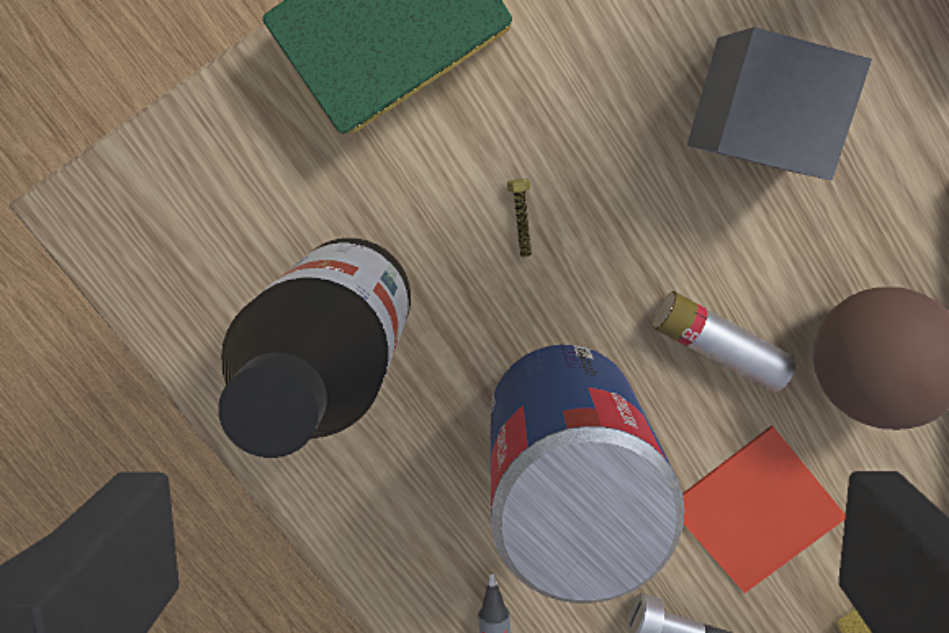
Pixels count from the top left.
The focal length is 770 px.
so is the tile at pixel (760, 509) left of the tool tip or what no
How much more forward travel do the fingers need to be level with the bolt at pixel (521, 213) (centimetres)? Close to 25.8 cm.
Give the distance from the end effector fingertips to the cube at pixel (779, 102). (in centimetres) About 25.2 cm from the cube at pixel (779, 102).
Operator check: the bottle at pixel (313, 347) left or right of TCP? Going by the photo, left.
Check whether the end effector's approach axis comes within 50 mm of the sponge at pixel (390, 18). no
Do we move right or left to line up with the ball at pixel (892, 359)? Right for the ball at pixel (892, 359).
